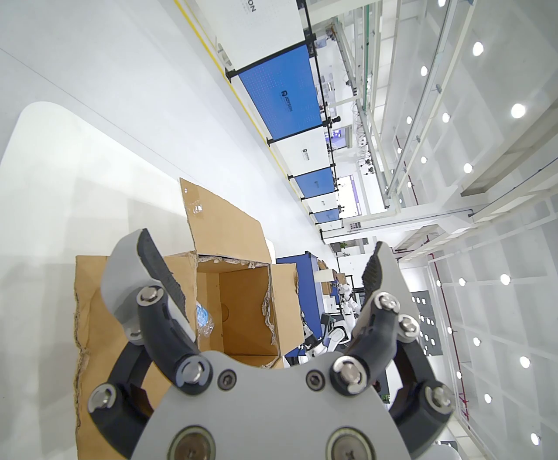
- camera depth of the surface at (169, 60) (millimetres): 1610
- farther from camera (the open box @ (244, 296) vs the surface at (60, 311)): open box @ (244, 296)
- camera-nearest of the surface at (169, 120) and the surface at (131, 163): surface at (131, 163)
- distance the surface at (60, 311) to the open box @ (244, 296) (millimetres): 388
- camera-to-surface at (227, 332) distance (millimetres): 555
